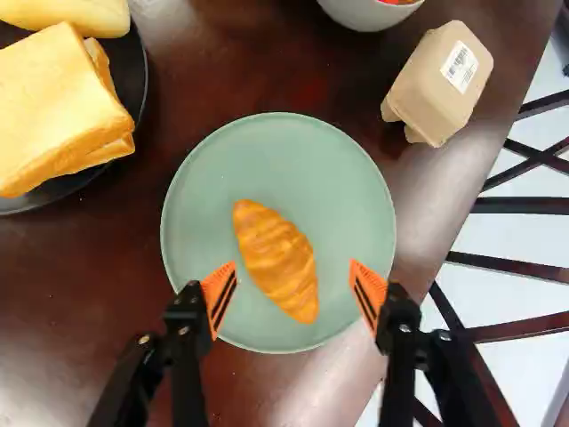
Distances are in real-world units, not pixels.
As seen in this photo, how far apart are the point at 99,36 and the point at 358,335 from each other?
0.408 meters

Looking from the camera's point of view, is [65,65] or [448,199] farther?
[448,199]

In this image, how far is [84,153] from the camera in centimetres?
16.3

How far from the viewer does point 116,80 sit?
0.205 meters

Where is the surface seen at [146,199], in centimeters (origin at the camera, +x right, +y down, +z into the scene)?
(-14.5, -2.3, 20.9)

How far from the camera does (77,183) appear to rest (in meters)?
0.182

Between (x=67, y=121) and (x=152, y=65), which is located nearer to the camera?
(x=67, y=121)

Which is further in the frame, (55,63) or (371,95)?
(371,95)

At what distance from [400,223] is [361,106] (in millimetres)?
162

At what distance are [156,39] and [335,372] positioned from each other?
419 millimetres

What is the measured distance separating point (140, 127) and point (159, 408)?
279 mm

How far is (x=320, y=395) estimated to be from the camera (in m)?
0.243

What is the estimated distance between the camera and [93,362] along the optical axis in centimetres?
19.1

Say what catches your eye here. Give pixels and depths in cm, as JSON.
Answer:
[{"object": "black plate", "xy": [140, 81], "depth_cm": 20.0}, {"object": "sage-green plate", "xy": [201, 191], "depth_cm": 21.1}, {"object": "small tan carton", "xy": [441, 84], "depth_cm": 22.6}, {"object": "bowl", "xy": [364, 16], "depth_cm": 23.1}, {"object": "dark wooden chair", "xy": [524, 205], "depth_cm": 46.1}, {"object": "dark brown table", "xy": [81, 268], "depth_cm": 19.3}]

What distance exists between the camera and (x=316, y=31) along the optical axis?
0.263 metres

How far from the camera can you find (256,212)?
0.203m

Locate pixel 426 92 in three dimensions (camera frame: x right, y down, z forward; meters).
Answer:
(0.144, -0.140, 0.226)

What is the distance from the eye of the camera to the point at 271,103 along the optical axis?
24.6 cm
